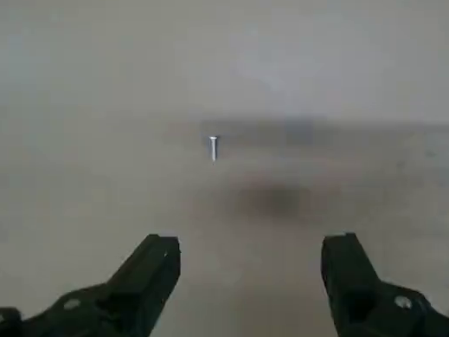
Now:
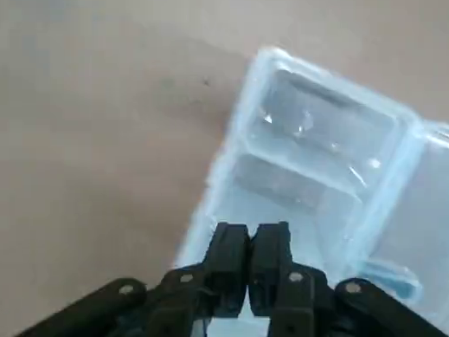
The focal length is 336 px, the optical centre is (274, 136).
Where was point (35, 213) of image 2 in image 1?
[317, 300]
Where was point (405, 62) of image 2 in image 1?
out of view
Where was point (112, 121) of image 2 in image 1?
[362, 208]
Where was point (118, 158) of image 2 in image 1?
[374, 235]
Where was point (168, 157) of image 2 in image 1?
[413, 221]
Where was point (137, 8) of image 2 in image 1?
[363, 116]
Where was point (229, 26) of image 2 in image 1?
[437, 107]
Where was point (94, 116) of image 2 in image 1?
[348, 208]
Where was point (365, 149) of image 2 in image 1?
out of view
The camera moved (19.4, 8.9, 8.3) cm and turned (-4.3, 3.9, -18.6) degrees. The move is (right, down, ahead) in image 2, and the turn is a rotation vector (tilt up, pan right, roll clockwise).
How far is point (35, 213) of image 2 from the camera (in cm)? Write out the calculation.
In image 1: (317, 300)
Lens distortion: small
Without the rotation = (317, 300) rotated by (4.3, -3.9, 18.6) degrees = (245, 271)
Disparity in x = 245 - 35 = 210 px
Pixels from centre = 245 - 274 = -29 px
Depth = (focal length * move right - pixels from centre * move ahead) / disparity = (336 * 19.4 - (-29) * 8.3) / 210 = (6518.4 - (-240.7)) / 210 = 6759.1 / 210 = 32.2 cm
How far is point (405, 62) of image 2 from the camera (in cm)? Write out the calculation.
In image 1: out of view, so can't triangulate
Depth ≈ 28.9 cm
